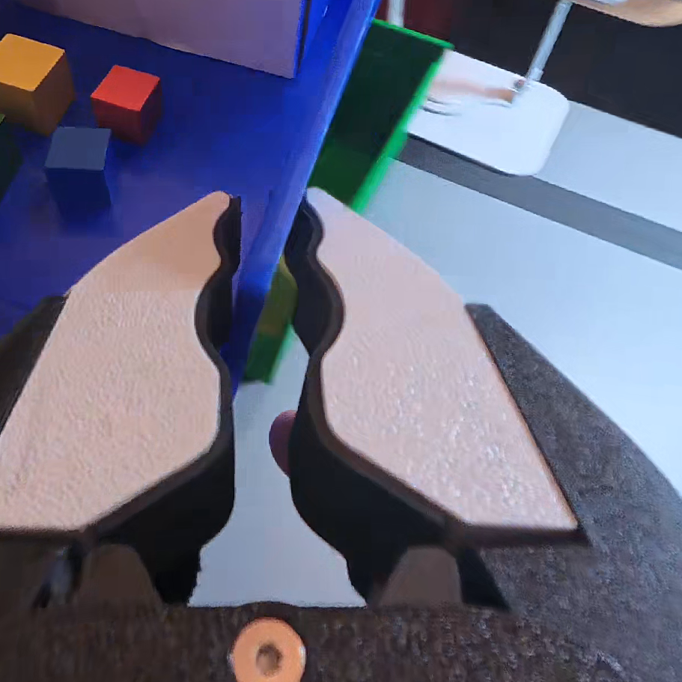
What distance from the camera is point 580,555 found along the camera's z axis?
0.07m

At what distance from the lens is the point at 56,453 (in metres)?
0.07

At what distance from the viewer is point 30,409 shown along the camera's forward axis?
7.4 centimetres

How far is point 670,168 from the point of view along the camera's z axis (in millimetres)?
577

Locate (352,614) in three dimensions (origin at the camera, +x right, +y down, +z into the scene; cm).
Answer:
(0.0, 2.3, 5.8)

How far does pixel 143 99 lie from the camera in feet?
0.67

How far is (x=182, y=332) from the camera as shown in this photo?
0.285ft

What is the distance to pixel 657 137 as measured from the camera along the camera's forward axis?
60.3cm

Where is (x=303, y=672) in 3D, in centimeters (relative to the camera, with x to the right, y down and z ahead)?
(-0.4, 2.6, 5.5)

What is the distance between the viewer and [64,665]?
0.05m

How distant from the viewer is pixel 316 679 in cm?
5.4
